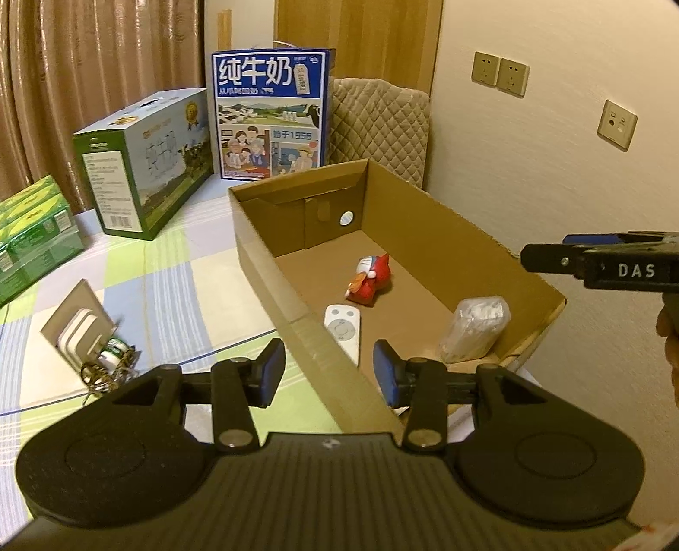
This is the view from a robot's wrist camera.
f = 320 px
From the camera's viewpoint, the closer of the white remote at (344,328) and the surface at (477,336) is the surface at (477,336).
Relative to the camera, the card holder at (78,323) sits at a depth of 0.262 metres.
Along the camera's viewing axis, the small green-labelled bottle at (112,351) is 0.286 metres out.
The estimated distance from the small green-labelled bottle at (112,351) to the card holder at (78,323) is 0.051 metres.
The segment joining the surface at (431,51) and the surface at (477,336) has a length of 0.839 metres.
The camera depth at the surface at (312,36) is 0.563 metres.
From where the picture was taken, the cardboard box at (447,235) is about 0.370 metres away.
